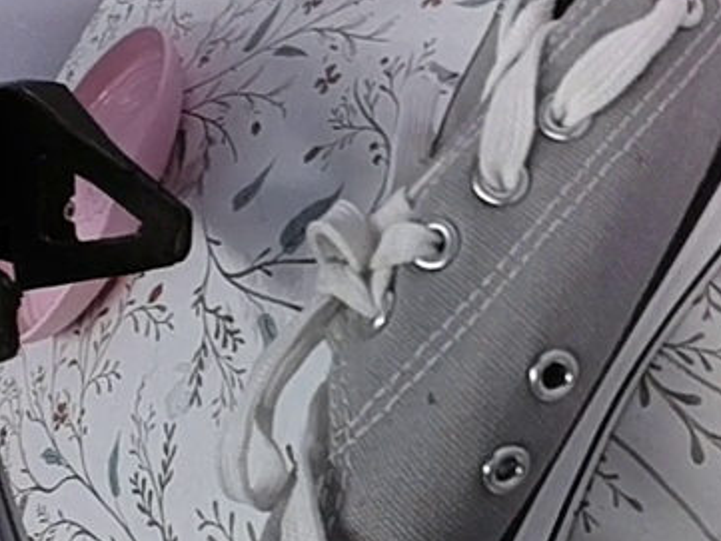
From the viewpoint of this photo, the spot at pixel column 520, row 214 is 11.3 cm away.
From the viewpoint of this photo, the spot at pixel column 386, row 182 is 21.8 cm away.
From the viewpoint of this photo, the spot at pixel column 594, row 334 is 10.7 cm away.
From the viewpoint of this photo, the spot at pixel column 2, row 442 is 38.0 cm away.
From the viewpoint of this photo, the spot at pixel column 660, row 204 is 10.7 cm away.
From the viewpoint of this photo, the spot at pixel column 356, row 390 is 11.7 cm away.
The depth at the spot at pixel column 342, row 364 is 12.3 cm.
